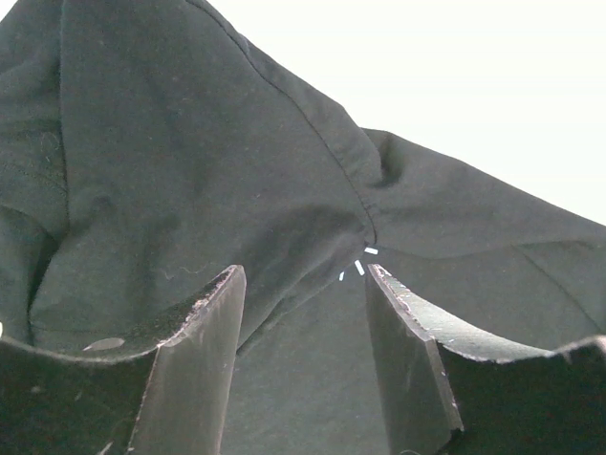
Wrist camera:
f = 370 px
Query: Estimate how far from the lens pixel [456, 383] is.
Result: 0.060 m
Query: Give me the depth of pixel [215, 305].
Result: 0.105 m
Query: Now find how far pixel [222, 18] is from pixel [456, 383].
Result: 0.224 m
